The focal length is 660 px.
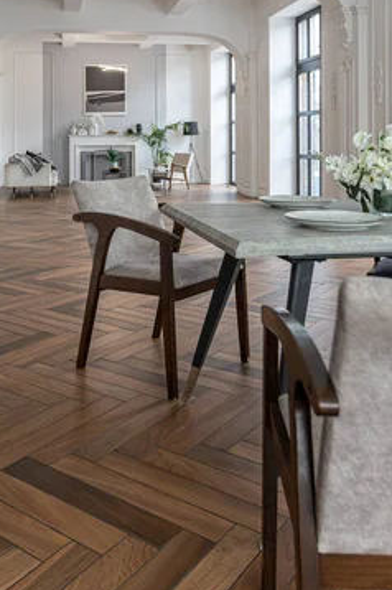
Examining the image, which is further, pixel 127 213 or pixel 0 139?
pixel 0 139

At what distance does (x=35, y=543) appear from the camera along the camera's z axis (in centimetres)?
139

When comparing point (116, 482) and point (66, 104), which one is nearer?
point (116, 482)

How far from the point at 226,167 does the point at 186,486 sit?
12098 millimetres

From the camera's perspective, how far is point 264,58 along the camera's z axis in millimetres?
9259

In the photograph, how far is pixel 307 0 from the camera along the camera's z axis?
8068 mm

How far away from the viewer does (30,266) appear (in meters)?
4.50

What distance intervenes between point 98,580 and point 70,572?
0.06 m

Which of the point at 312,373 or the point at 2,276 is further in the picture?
the point at 2,276

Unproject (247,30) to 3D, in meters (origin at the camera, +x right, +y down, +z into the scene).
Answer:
(0.81, -4.08, 9.81)

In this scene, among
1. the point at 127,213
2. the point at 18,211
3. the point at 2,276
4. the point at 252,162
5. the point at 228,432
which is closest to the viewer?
the point at 228,432

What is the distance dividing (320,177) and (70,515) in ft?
23.7

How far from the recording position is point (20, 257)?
4.83 m

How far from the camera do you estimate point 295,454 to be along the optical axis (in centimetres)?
84

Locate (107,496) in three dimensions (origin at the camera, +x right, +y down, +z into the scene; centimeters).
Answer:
(-21, 47, 158)

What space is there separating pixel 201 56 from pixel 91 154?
3.13 metres

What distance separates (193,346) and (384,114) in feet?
14.1

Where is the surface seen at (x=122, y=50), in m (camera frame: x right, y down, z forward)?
(-1.54, -5.17, 13.36)

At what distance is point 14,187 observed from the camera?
1079cm

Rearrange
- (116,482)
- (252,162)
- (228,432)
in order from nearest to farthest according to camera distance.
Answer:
(116,482)
(228,432)
(252,162)

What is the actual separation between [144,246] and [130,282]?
1.17 ft

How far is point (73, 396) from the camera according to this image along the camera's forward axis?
2.18 meters

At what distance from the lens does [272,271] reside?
446 cm
